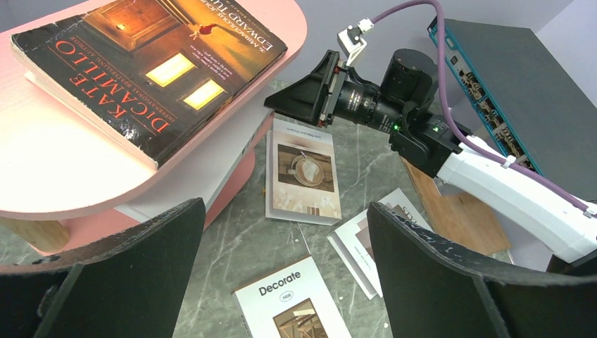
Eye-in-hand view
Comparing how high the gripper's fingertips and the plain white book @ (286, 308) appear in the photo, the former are higher.
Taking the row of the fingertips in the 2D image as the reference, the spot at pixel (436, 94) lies above it.
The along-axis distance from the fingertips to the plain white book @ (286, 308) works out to 6.5 centimeters.
